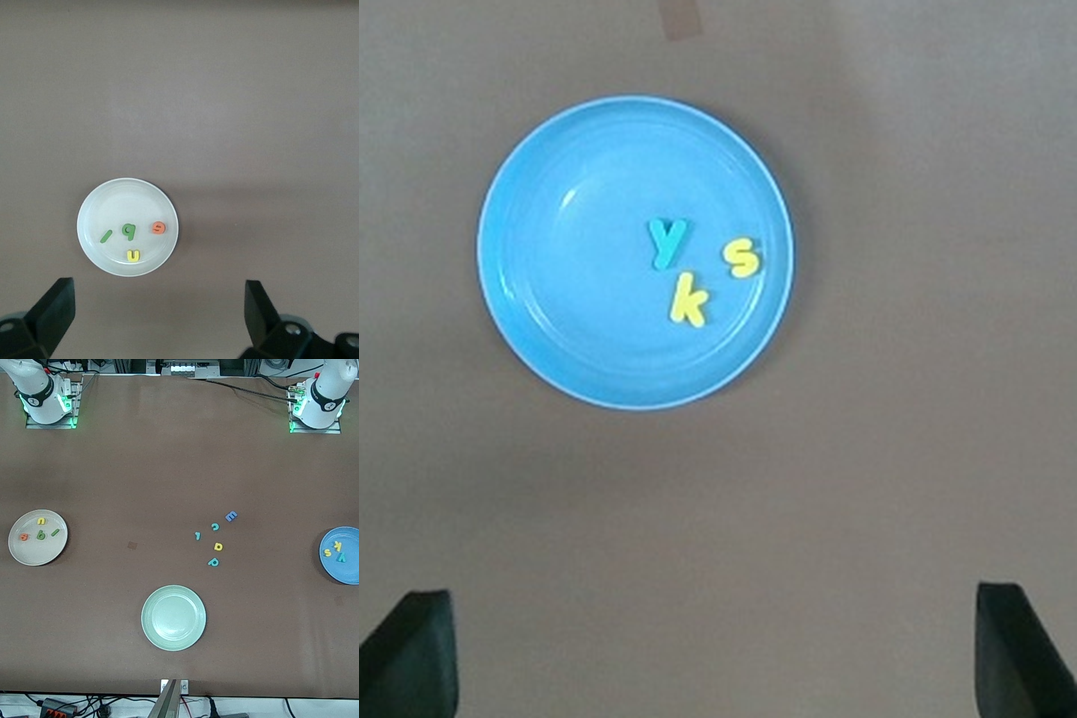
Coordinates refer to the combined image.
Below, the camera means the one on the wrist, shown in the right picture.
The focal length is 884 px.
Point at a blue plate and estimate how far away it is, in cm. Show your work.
Location: (567, 241)
Opposite edges: (478, 253), (794, 253)
Span in the image = 794 - 478 = 316 px
Physical span ≈ 19.7 cm
Distance = focal length · physical span / span in the image = 884 · 19.7 / 316 = 55.1 cm
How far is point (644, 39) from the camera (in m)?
0.554
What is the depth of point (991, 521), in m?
0.600
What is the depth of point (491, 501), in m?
0.599
